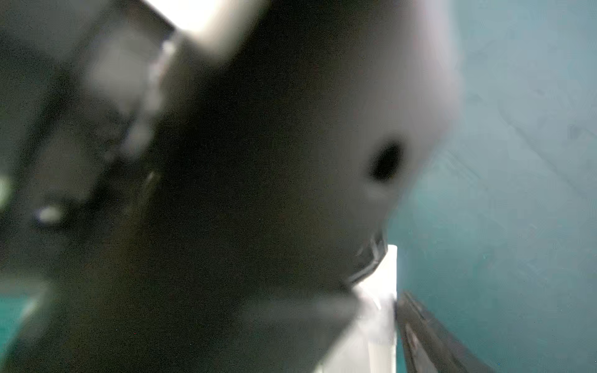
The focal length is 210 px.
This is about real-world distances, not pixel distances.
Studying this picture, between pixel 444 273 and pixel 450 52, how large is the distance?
0.147 meters

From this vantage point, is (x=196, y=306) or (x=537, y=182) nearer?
(x=196, y=306)

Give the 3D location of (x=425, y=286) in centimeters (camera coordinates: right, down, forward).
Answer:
(7.3, 5.8, 12.6)

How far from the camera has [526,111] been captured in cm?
14.2

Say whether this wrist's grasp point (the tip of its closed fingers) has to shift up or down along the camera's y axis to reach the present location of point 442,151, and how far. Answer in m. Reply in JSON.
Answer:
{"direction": "up", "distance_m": 0.070}

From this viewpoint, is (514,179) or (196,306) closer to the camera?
(196,306)

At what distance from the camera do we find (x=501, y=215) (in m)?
0.130

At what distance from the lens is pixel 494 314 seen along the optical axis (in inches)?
4.69

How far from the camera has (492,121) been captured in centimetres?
14.3

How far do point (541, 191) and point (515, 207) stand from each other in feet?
0.065

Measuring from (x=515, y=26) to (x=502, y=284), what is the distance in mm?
173

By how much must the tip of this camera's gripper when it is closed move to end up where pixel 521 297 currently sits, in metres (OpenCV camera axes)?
(0.124, 0.011, 0.025)

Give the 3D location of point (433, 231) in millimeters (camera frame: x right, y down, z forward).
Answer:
(81, 29, 132)

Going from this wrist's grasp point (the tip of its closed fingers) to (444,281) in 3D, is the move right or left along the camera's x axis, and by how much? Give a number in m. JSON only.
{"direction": "right", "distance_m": 0.083}

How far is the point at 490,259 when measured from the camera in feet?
0.412

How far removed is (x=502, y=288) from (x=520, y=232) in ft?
0.111

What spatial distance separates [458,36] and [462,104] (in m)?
0.054

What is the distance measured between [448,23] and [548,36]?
6.9 cm

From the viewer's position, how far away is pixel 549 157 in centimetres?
13.5

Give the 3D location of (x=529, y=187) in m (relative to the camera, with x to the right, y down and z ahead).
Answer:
(0.142, 0.003, 0.132)

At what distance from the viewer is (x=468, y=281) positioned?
12.4 cm

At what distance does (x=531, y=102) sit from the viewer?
0.144 m

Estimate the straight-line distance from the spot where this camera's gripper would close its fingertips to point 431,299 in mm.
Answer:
81

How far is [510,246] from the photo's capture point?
126mm

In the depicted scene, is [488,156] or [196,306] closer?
[196,306]
